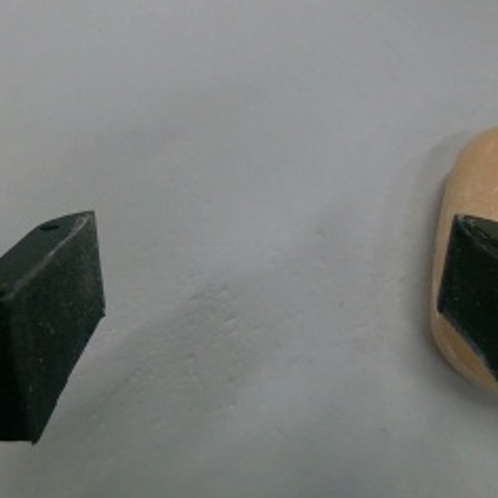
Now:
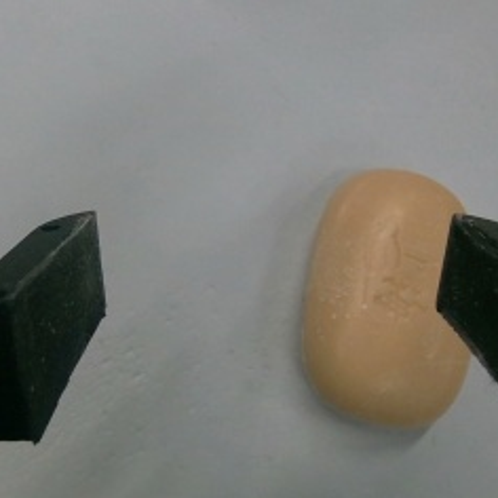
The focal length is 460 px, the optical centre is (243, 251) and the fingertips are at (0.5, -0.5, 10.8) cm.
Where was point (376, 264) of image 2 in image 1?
out of view
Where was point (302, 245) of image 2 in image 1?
[422, 203]
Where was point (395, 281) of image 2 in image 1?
out of view
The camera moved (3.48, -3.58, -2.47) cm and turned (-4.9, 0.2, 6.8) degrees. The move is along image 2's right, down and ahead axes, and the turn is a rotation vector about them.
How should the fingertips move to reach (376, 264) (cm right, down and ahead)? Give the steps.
Match in image 1: out of view, so can't triangulate
Estimated depth ≈ 15.3 cm
Right of the camera = (x − centre x) × depth ÷ focal length = (376 − 243) × 15.3 ÷ 460 = 4.4 cm
Down from the camera = (y − centre y) × depth ÷ focal length = (264 − 251) × 15.3 ÷ 460 = 0.4 cm
From the fingertips = (right, down, depth) − fingertips = (4.4, 0.4, 15.3) − (0.5, -0.5, 10.8) = (3.9, 0.9, 4.5) cm
Would the fingertips close on that exact spot? no
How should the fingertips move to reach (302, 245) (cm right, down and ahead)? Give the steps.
Match in image 1: (422, 203)
Lens distortion: small
Without the rotation = (422, 203) rotated by (4.9, -0.2, -6.8) degrees = (413, 142)
Shift in x = 413 − 302 = 111 px
Pixels from centre = 413 − 243 = 170 px
Depth = (focal length × move right − pixels from centre × move ahead) ÷ shift = (460 × 3.48 − 170 × (-2.47)) ÷ 111 = (1600.8 − (-419.9)) ÷ 111 = 2020.7 ÷ 111 = 18.2 cm
Right of the camera = (x − centre x) × depth ÷ focal length = (302 − 243) × 18.2 ÷ 460 = 2.3 cm
Down from the camera = (y − centre y) × depth ÷ focal length = (245 − 251) × 18.2 ÷ 460 = -0.2 cm
From the fingertips = (right, down, depth) − fingertips = (2.3, -0.2, 18.2) − (0.5, -0.5, 10.8) = (1.8, 0.3, 7.4) cm
Would the fingertips close on that exact spot? no
